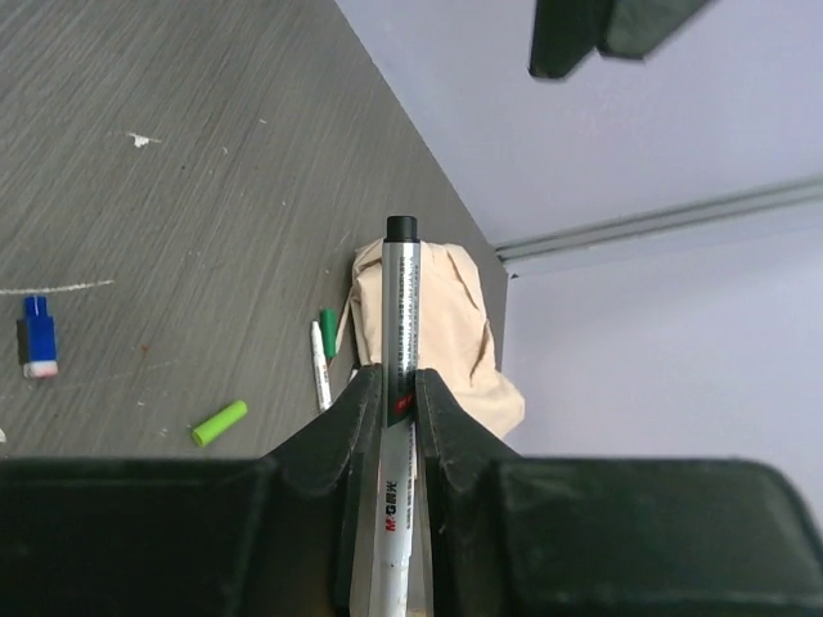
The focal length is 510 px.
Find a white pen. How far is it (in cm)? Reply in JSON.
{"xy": [322, 372], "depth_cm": 43.0}
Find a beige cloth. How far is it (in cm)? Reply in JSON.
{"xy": [455, 333], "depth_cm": 56.7}
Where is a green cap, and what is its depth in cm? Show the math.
Pixel: (203, 433)
Endpoints: (194, 441), (245, 403)
Span in pixels = √((245 - 194)² + (441 - 403)²) = 64 px
Real span ≈ 4.2 cm
Distance from the camera = focal length × real span / span in pixels = 510 × 4.2 / 64 = 33.5 cm
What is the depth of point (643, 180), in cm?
75.8
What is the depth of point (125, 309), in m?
0.297
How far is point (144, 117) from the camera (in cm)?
32.6
